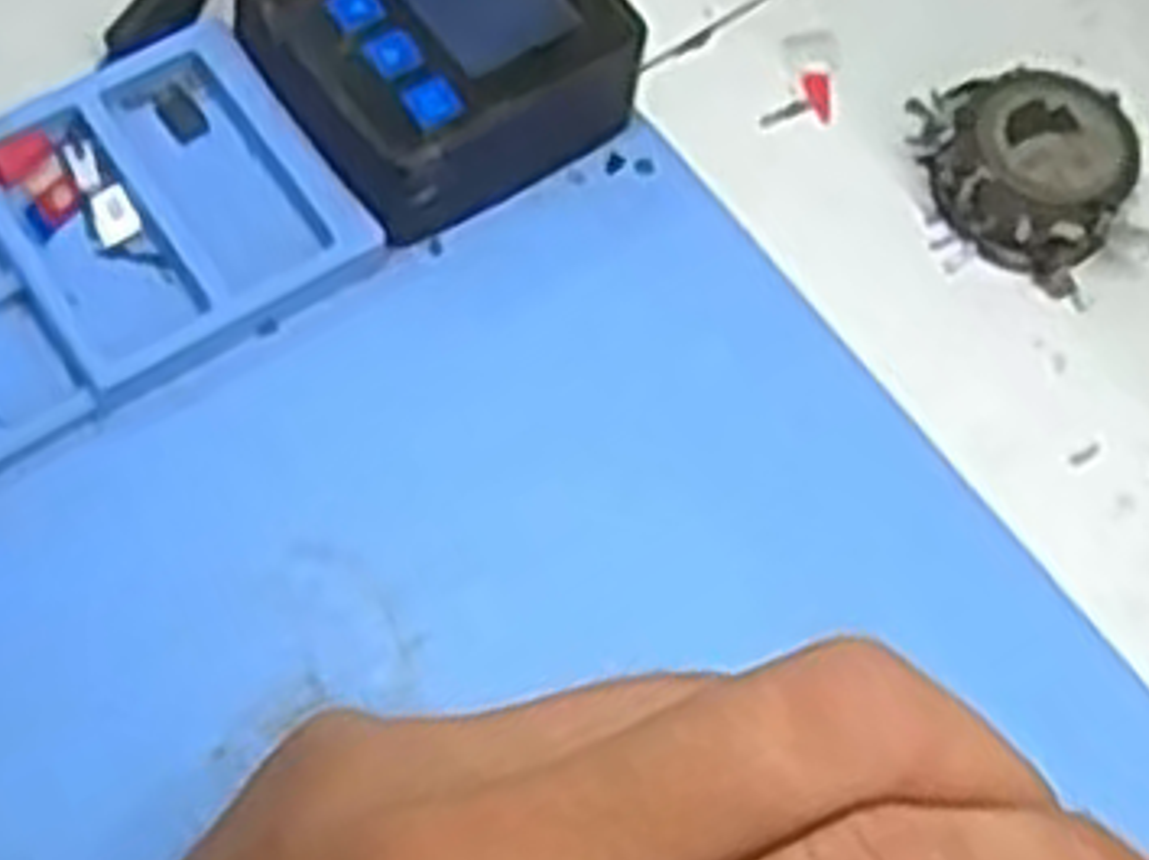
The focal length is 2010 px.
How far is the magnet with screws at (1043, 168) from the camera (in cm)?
43.9
